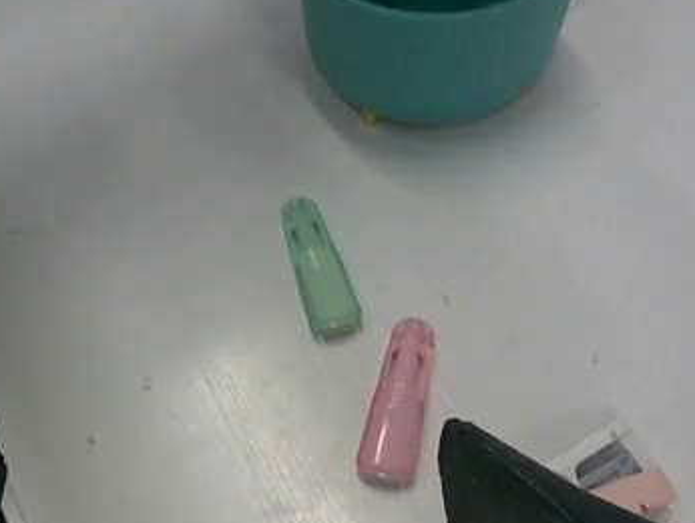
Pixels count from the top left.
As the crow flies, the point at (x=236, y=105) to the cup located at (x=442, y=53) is 14.3 centimeters.
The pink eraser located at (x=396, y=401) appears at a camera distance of 37.7 centimeters.
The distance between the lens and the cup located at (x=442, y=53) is 41.0 centimeters.
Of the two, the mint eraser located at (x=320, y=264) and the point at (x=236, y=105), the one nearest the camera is the mint eraser located at (x=320, y=264).
